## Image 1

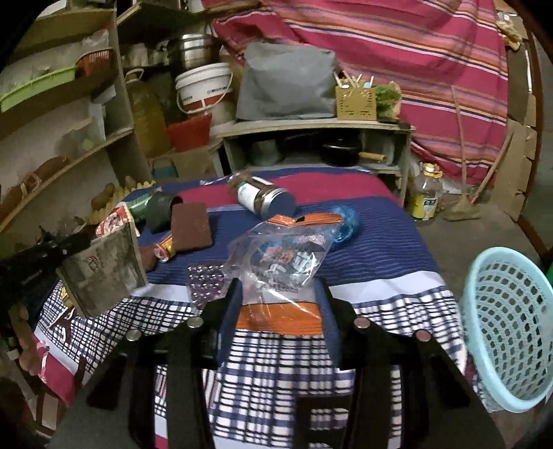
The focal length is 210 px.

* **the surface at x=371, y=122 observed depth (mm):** 655
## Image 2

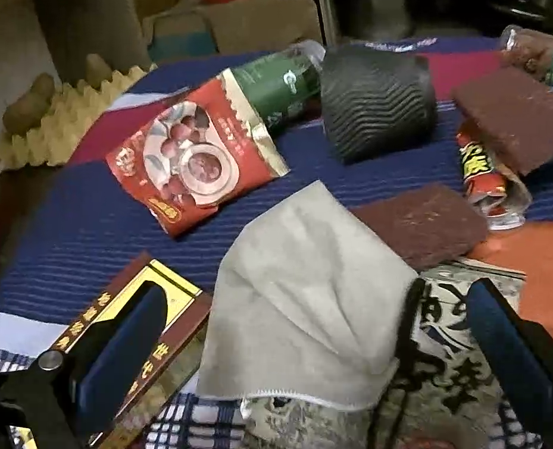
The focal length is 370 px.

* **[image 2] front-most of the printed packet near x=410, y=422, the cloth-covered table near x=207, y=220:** printed packet
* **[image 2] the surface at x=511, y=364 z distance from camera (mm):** 74
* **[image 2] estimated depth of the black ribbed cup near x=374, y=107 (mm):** 218
